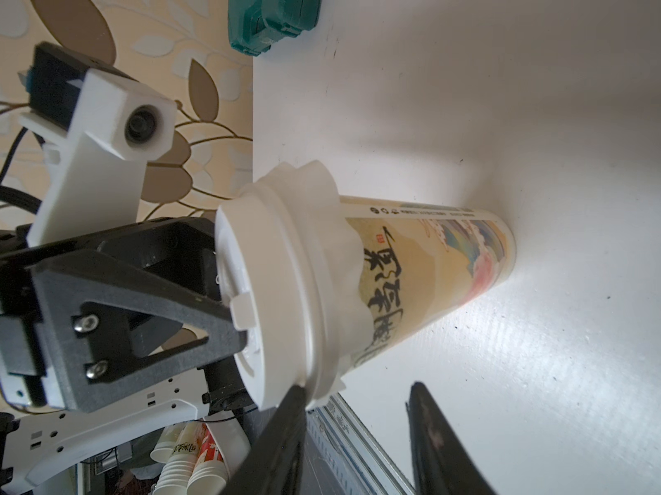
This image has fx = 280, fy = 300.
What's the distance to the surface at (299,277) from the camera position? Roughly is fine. 84 millimeters
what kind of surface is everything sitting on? a smooth white tabletop.
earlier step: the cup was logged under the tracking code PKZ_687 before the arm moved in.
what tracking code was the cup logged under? PKZ_687
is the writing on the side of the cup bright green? no, the big writing on the cup is black.
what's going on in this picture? a black robot gripper is at the white lid of a tan paper cup on a white table, with another gripper's dark fingers at the bottom edge and a small camera on a white mount at the left.
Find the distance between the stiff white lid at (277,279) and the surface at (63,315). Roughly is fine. 105 millimeters
